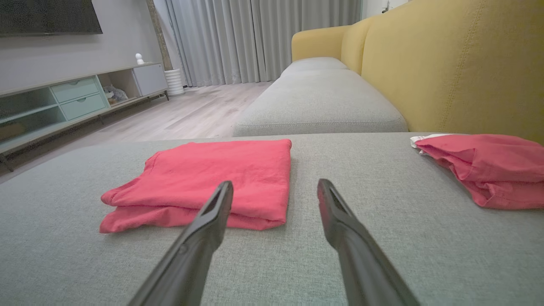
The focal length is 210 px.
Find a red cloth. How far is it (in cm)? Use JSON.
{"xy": [161, 199], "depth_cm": 23.3}
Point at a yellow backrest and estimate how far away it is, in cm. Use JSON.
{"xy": [454, 51], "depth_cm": 45.2}
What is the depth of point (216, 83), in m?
3.659
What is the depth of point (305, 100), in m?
0.724
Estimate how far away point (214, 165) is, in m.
0.281
